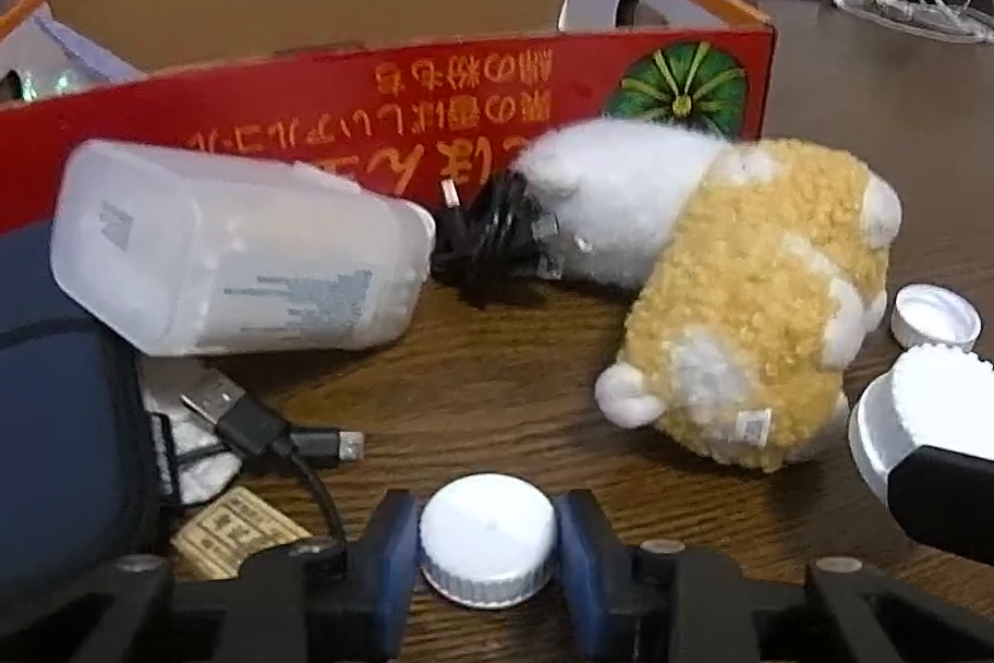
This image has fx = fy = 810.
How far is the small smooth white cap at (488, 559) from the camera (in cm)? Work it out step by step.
Actual size ≈ 2.7 cm
Edge pixels: (488, 473), (488, 610)
Size in the image = 610 - 473 = 137 px
Depth = focal length * actual size / size in the image = 810 * 2.7 / 137 = 16.0 cm
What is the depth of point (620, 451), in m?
0.203
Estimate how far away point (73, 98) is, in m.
0.226
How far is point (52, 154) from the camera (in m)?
0.236
